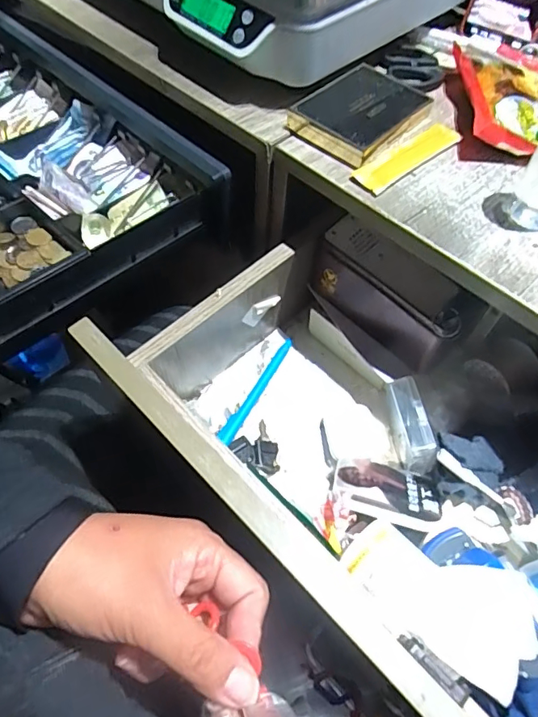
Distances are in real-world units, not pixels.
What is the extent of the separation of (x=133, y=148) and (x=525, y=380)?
433 mm

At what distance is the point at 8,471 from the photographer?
0.231 m

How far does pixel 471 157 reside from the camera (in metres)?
0.383

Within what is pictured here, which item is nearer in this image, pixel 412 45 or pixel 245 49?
pixel 245 49

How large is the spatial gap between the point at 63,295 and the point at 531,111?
1.297 ft

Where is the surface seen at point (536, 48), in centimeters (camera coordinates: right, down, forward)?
(23.7, -27.4, 44.0)

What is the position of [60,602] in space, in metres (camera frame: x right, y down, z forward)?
(-0.088, 0.104, 0.211)

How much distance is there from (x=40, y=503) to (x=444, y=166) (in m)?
0.353

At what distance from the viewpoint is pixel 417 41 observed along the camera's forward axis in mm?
461

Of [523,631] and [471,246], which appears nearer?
[523,631]

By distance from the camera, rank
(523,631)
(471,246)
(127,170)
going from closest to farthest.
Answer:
(523,631) → (471,246) → (127,170)

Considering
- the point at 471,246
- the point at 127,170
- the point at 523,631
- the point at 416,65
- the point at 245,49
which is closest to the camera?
the point at 523,631

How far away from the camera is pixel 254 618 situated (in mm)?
243

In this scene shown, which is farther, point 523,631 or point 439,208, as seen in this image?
point 439,208

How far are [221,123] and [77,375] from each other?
0.266 meters

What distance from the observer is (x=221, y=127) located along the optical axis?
41.9 centimetres

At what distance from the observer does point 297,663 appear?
0.315 m

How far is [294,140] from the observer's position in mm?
388

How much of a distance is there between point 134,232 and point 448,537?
1.125ft

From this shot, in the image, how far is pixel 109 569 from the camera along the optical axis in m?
0.217

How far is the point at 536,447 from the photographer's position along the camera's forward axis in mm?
384

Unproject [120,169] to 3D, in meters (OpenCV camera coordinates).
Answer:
(-0.146, -0.186, 0.489)

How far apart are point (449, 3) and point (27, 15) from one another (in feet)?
1.461
